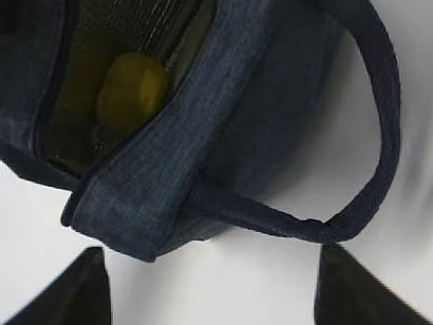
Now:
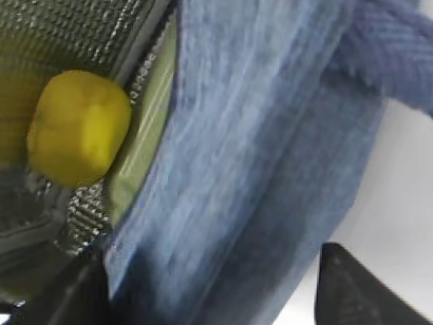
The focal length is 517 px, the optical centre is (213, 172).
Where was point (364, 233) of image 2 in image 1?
[337, 149]
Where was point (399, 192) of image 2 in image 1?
[358, 119]
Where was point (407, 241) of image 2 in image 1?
[364, 147]
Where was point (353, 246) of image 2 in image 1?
[330, 158]
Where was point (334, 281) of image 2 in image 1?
on the gripper
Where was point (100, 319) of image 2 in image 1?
on the gripper
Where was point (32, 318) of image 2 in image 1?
on the gripper
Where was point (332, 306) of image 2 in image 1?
on the gripper
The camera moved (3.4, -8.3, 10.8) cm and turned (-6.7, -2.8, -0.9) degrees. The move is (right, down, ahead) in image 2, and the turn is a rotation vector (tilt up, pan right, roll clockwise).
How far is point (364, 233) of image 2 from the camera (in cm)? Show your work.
In image 1: (337, 149)
Lens distortion: small
With the camera's turn undone = (337, 149) rotated by (6.7, 2.8, 0.9) degrees = (367, 89)
Parallax in y = 89 - 233 = -144 px
Pixels from centre = 89 - 172 = -83 px
Depth = (focal length * move down - pixels from centre * move ahead) / parallax = (517 * (-8.3) - (-83) * 10.8) / (-144) = (-4291.1 - (-896.4)) / (-144) = -3394.7 / (-144) = 23.6 cm
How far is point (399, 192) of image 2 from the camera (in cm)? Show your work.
In image 1: (358, 119)
Lens distortion: small
With the camera's turn undone = (358, 119) rotated by (6.7, 2.8, 0.9) degrees = (390, 58)
Parallax in y = 58 - 192 = -134 px
Pixels from centre = 58 - 172 = -114 px
Depth = (focal length * move down - pixels from centre * move ahead) / parallax = (517 * (-8.3) - (-114) * 10.8) / (-134) = (-4291.1 - (-1231.2)) / (-134) = -3059.9 / (-134) = 22.8 cm
